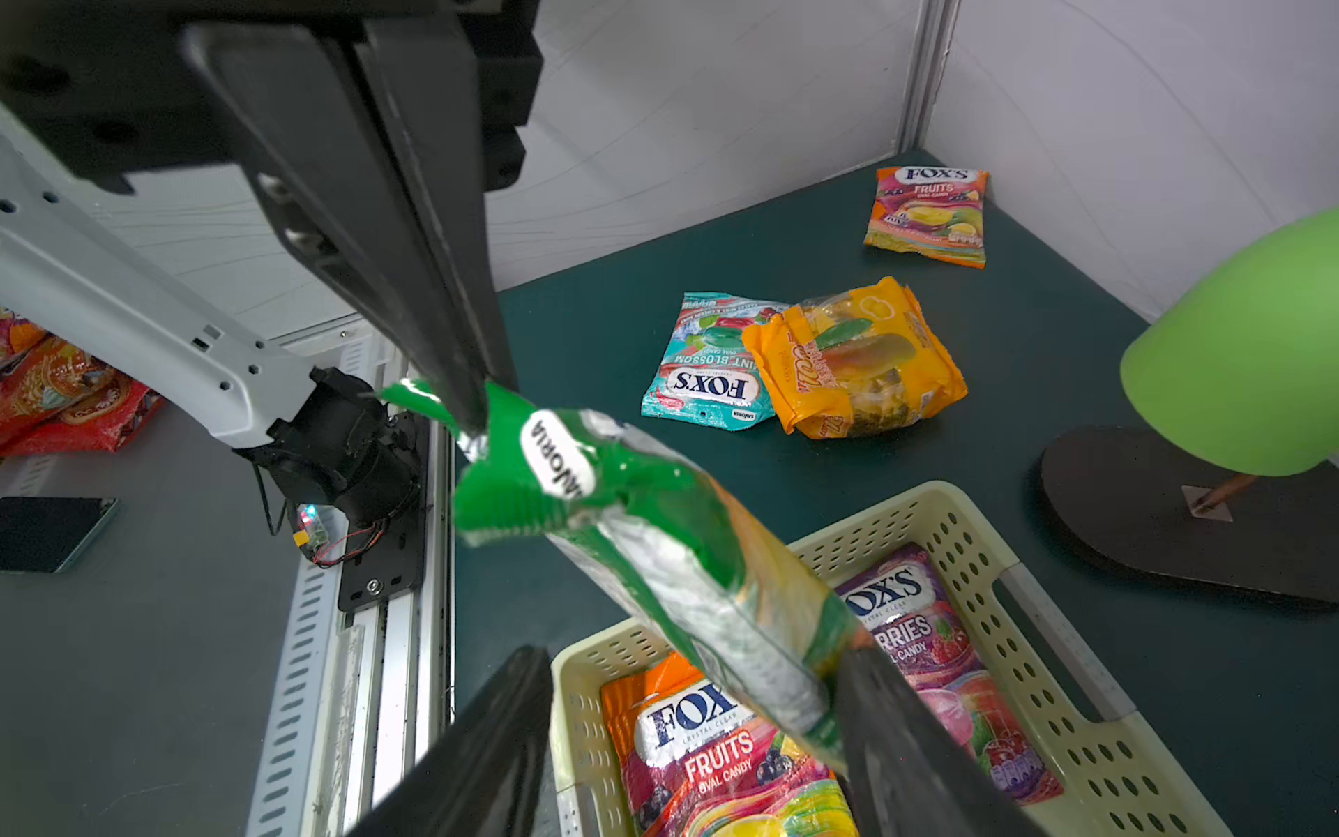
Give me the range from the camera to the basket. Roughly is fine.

256 mm

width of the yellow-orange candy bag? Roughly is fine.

164 mm

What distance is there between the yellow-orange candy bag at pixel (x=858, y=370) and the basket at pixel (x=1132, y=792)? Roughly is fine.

303 mm

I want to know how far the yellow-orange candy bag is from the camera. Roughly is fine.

435 mm

